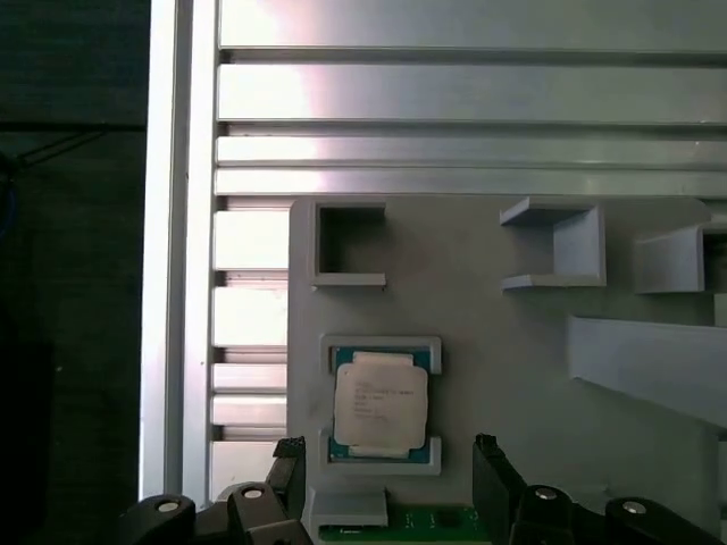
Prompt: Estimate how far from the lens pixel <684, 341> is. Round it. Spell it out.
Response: fifteen centimetres

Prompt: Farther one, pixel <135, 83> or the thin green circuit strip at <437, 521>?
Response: pixel <135, 83>

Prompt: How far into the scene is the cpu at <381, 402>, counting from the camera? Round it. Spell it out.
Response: twenty-one centimetres

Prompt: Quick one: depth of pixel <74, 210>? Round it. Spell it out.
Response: one hundred nine centimetres

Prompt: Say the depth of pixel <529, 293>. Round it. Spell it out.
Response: twenty-three centimetres

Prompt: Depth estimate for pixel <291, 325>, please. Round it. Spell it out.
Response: twenty-three centimetres

